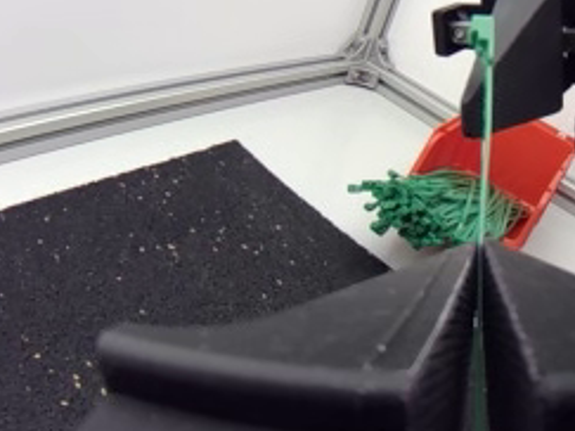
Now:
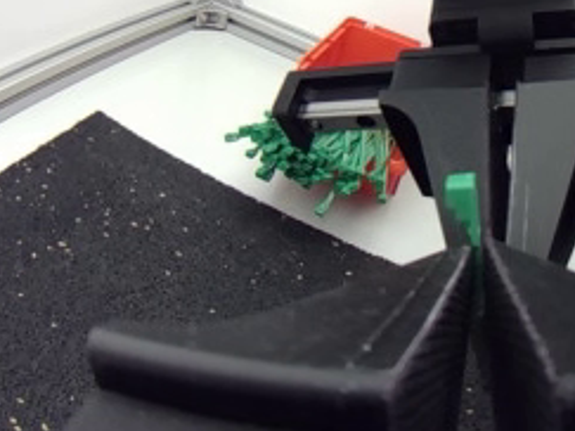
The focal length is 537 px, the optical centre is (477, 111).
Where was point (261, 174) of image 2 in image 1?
[375, 227]
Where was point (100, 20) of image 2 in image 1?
[253, 58]
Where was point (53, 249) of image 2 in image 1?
[161, 249]
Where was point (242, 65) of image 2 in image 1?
[386, 126]
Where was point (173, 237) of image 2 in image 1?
[279, 267]
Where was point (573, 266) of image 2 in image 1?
out of view
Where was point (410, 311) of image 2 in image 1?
on the gripper
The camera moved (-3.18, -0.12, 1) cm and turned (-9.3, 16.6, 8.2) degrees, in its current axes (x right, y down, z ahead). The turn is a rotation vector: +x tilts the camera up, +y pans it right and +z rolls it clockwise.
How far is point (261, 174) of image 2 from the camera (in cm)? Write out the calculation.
Match in image 1: (375, 227)
Lens distortion: too large to triangulate
Estimated depth ~ 44.9 cm
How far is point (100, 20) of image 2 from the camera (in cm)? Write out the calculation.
Match in image 1: (253, 58)
Lens distortion: too large to triangulate
Estimated depth ~ 59.2 cm
